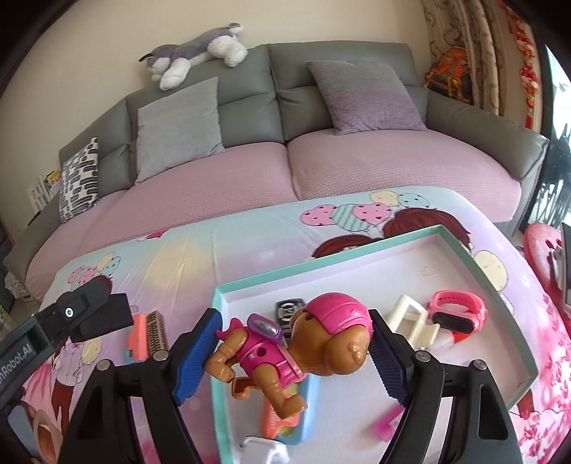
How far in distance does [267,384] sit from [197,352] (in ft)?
0.104

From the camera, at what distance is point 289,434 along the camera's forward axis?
0.411 ft

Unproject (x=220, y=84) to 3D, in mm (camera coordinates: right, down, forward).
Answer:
(-306, -742, 725)

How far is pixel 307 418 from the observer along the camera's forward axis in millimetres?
133

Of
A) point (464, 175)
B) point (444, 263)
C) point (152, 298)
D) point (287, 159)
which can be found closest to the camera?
point (444, 263)

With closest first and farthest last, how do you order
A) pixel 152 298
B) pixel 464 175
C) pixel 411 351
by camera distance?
pixel 411 351, pixel 152 298, pixel 464 175

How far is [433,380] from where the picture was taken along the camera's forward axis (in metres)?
0.054

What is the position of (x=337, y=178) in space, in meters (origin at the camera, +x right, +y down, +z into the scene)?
(0.105, -0.163, 0.462)

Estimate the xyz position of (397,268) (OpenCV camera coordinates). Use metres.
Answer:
(0.128, 0.019, 0.239)

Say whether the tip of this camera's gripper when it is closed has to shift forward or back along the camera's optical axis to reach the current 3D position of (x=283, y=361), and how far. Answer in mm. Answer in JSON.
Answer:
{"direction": "back", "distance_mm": 46}

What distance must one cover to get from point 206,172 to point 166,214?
20.1 cm

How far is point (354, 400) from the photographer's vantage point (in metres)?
0.151

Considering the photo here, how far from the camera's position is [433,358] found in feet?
0.214

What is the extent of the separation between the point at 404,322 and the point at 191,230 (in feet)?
1.207

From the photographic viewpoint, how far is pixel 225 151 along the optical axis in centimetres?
74.5

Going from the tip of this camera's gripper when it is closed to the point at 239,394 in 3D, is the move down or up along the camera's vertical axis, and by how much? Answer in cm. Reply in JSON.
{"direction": "down", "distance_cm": 3.2}

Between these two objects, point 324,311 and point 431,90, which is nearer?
point 324,311

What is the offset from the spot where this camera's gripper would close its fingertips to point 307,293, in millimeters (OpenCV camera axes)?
(19, 9, 110)

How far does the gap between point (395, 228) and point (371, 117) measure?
600 mm

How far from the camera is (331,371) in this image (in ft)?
0.265

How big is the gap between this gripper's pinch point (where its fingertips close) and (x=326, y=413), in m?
0.106

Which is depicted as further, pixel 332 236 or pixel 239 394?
pixel 332 236

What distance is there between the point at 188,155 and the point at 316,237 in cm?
67.5

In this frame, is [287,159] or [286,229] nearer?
[286,229]

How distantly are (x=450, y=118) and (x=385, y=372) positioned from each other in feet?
3.593

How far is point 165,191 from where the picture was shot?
0.566 m

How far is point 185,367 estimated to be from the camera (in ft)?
0.221
